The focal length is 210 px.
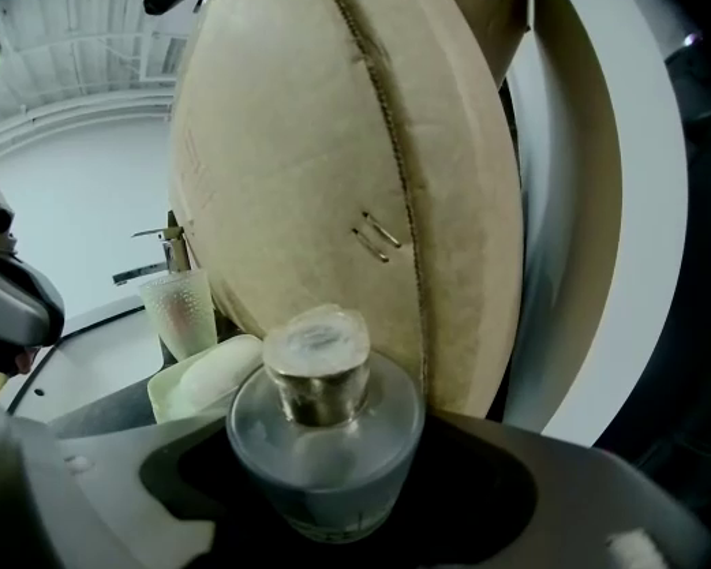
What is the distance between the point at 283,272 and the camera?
0.112 meters

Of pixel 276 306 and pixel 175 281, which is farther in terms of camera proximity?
pixel 175 281

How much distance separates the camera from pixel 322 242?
82 mm

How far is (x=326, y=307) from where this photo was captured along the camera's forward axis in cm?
11.3

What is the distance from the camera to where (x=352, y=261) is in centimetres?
7.7

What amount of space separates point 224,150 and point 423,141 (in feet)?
0.357

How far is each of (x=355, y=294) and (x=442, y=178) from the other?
52 millimetres

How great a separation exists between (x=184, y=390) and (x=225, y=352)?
0.052 meters

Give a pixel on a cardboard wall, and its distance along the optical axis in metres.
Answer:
(326, 164), 0.062 metres

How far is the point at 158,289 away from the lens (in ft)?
0.488

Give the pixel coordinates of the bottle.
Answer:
(324, 429)

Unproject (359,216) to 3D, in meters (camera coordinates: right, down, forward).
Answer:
(0.002, -0.022, 0.065)

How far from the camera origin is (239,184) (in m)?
0.100

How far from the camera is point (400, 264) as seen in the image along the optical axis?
0.211 ft

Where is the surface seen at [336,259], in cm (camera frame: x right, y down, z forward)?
(-0.7, -1.0, 8.1)

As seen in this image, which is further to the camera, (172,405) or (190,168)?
(190,168)

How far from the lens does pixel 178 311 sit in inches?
6.31

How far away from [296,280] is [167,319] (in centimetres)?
16.7

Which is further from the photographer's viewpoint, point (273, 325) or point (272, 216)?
point (273, 325)
